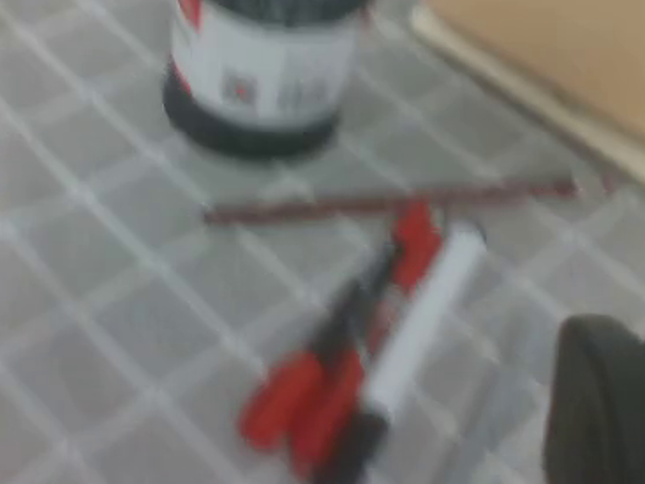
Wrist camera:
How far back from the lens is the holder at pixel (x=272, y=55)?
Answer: 42.6 centimeters, roughly.
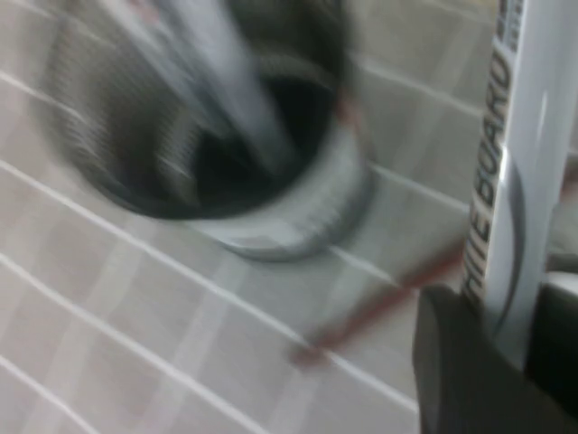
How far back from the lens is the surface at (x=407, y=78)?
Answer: 24.0 centimeters, roughly.
